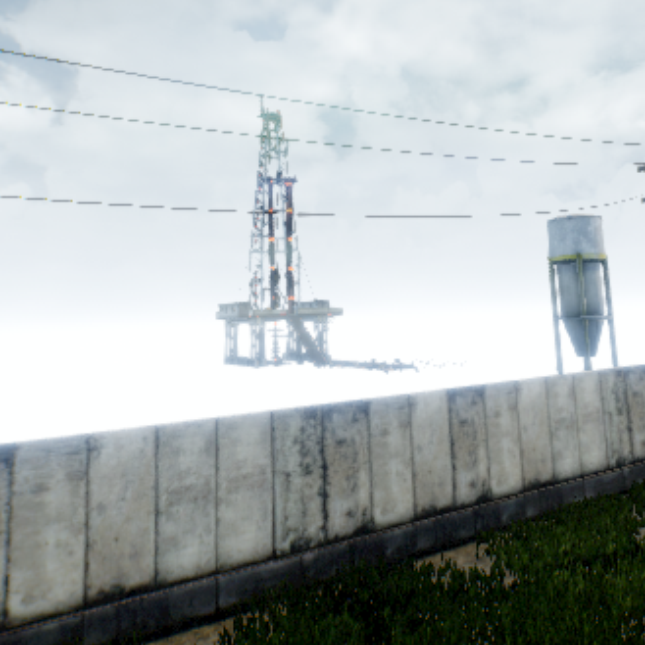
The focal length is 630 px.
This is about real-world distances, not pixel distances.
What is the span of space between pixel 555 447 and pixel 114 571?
39.1 ft

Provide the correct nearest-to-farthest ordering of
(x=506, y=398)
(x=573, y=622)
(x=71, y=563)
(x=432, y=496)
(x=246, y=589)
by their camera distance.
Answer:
(x=573, y=622)
(x=71, y=563)
(x=246, y=589)
(x=432, y=496)
(x=506, y=398)

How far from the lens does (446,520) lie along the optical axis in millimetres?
16382

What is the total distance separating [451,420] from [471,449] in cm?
101

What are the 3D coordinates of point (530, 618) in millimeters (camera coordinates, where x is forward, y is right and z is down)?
(12291, 3883, 5312)

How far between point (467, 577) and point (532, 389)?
562cm

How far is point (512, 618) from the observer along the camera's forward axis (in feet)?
40.3

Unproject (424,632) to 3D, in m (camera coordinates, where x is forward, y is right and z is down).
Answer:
(11.98, 1.87, 5.31)

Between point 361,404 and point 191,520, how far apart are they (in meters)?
4.40

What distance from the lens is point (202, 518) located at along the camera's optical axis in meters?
13.5

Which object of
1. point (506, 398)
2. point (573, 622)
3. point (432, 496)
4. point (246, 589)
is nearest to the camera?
point (573, 622)

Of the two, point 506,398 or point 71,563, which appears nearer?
point 71,563

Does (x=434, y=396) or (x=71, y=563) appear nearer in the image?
(x=71, y=563)

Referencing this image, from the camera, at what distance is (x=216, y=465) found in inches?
537

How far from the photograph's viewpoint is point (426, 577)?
14383 millimetres

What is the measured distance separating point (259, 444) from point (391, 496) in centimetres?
369

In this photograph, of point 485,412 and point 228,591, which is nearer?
point 228,591

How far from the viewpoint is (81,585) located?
41.0ft

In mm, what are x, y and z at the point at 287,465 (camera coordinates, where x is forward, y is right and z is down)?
(14394, -672, 2983)

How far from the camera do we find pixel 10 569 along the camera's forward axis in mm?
11968

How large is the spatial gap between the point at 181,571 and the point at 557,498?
417 inches

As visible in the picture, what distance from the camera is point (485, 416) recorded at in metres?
17.1

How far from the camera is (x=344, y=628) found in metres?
12.5
